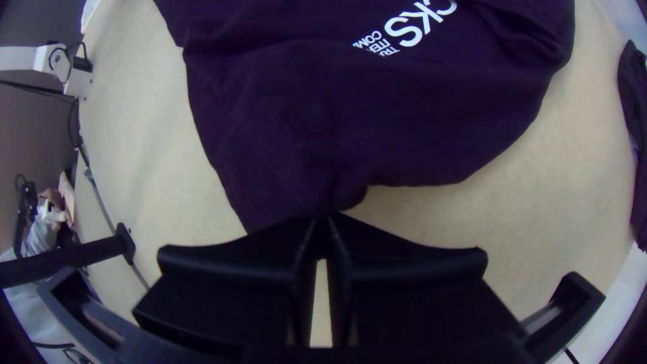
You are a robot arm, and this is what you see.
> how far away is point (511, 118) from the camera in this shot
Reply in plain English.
That's 11.2cm.
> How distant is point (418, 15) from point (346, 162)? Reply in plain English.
I get 11.5cm.
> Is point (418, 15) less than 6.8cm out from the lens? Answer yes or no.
no
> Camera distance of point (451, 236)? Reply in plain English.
I'd say 13.8cm.
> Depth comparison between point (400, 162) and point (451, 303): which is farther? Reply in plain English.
That would be point (400, 162).
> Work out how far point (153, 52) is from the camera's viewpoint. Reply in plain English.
I'd say 20.0cm.
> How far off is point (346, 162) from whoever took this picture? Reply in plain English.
About 12.0cm from the camera.
